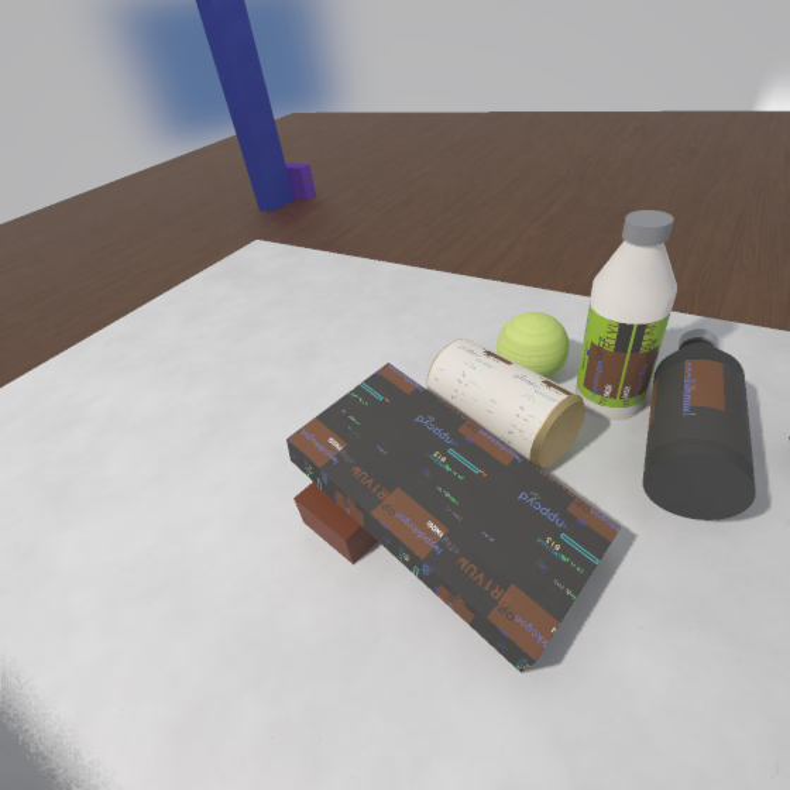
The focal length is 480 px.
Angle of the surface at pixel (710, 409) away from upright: 90°
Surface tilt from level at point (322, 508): 1°
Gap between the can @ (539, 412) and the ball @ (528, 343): 1.0 centimeters
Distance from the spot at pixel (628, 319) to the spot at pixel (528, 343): 9.0 centimeters
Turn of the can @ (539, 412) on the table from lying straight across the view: 50°
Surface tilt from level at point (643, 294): 64°
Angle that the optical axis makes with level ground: 41°
